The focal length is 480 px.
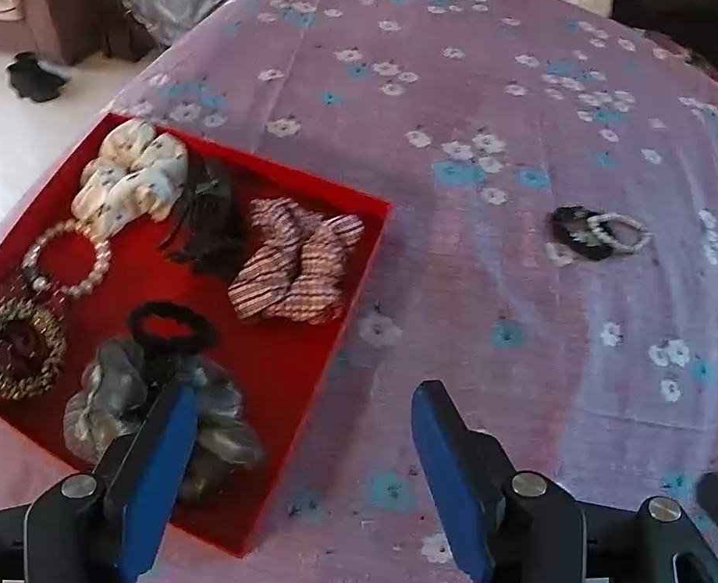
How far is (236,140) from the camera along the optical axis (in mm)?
375

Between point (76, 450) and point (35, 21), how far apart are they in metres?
1.930

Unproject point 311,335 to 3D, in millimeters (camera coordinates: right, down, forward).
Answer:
(-29, 27, 294)

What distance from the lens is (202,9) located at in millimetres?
1194

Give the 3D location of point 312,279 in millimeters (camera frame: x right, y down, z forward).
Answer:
(-28, -7, 284)

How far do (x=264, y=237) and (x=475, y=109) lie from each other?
255 mm

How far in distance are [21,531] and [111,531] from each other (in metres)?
0.019

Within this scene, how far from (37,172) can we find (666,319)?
1660 mm

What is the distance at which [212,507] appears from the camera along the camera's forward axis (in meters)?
0.235

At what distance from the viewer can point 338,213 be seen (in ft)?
1.077

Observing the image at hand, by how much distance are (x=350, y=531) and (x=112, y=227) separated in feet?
0.800

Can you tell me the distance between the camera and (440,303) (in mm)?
322

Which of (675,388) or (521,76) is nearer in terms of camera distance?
(675,388)

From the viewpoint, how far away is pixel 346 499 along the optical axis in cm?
25.4

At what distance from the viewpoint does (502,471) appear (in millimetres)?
84

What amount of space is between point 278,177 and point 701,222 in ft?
1.366

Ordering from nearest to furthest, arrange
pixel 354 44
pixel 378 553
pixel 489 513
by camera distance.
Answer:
pixel 489 513 < pixel 378 553 < pixel 354 44

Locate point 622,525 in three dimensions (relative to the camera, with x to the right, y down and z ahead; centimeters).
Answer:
(5.0, 4.3, 7.2)

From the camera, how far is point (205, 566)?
22.3cm

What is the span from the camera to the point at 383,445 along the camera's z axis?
272 millimetres

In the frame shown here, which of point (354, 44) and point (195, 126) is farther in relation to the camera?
point (354, 44)

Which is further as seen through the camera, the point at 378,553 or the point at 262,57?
the point at 262,57

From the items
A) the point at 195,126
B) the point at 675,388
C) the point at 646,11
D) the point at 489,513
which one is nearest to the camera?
the point at 489,513
